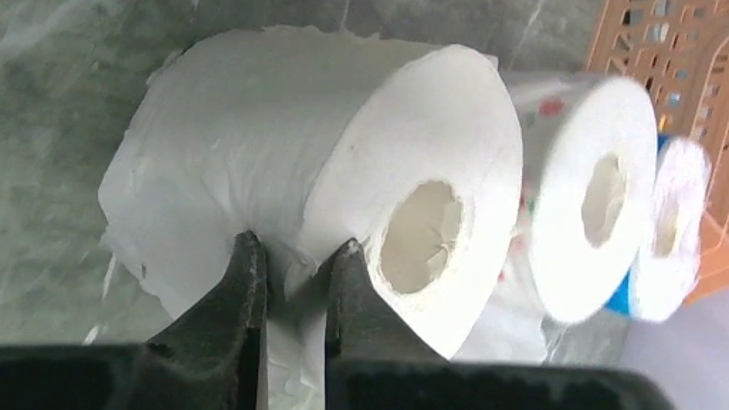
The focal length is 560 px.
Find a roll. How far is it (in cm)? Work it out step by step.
Pixel: (663, 275)
Edges: (644, 319), (698, 143)
Size in the image = √((698 - 644)² + (319 - 143)²) = 184 px
Physical size ≈ 10.4 cm
Depth = focal length · physical size / size in the image = 560 · 10.4 / 184 = 31.7 cm
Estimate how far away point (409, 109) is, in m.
0.144
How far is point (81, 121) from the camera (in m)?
0.199
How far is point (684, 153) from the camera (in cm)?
29.7
